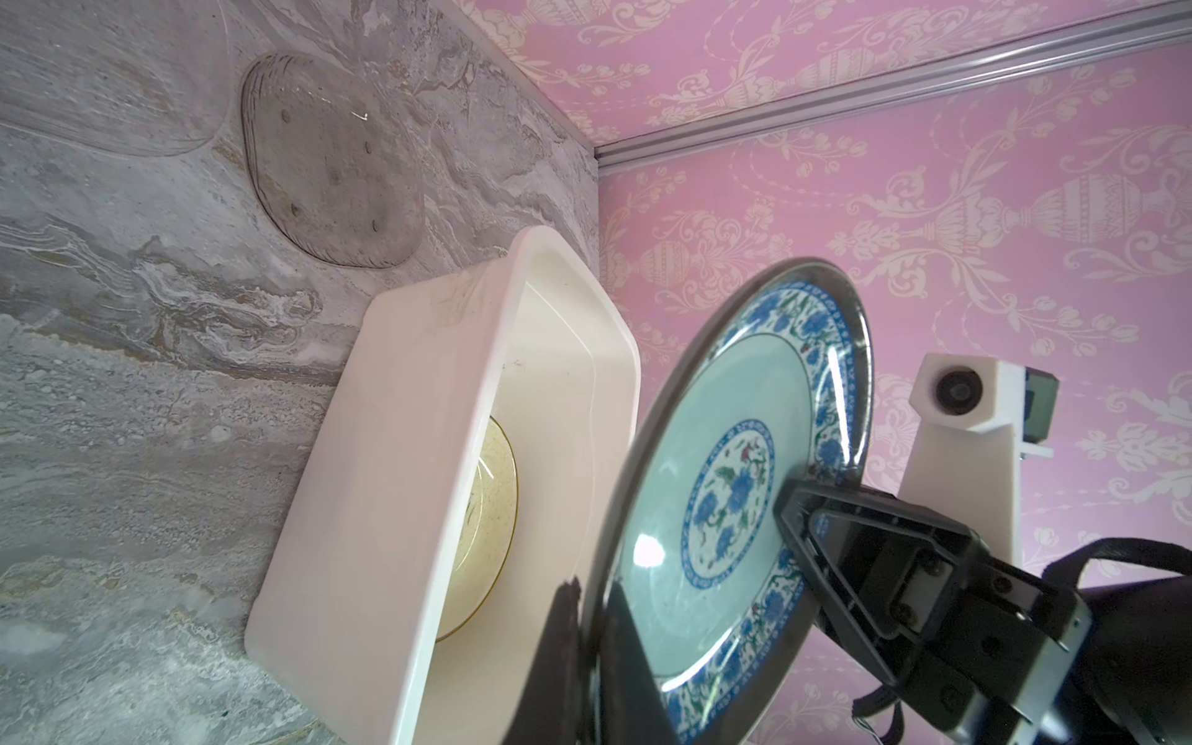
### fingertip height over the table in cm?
I'd estimate 29.6 cm.

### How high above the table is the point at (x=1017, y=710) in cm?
Its height is 40.2 cm.

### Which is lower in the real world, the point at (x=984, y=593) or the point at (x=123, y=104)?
The point at (x=123, y=104) is lower.

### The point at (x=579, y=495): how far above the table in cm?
Its height is 13.2 cm.

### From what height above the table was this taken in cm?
It's 34.1 cm up.

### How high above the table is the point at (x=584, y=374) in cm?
Its height is 11.9 cm.

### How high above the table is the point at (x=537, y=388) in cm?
It's 5.8 cm up.

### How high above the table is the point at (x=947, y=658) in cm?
Its height is 38.6 cm.

